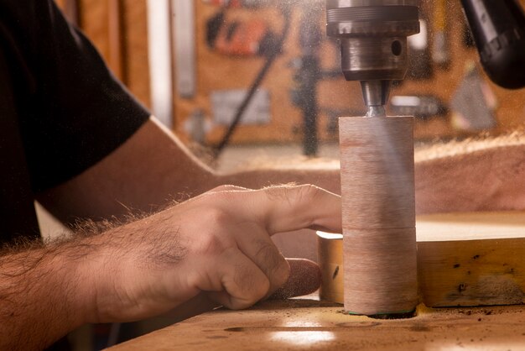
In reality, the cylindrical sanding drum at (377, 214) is 4.8 centimeters wide.
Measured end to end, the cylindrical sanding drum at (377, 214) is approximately 13.0 centimeters.
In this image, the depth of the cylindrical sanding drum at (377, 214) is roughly 75.6 centimeters.
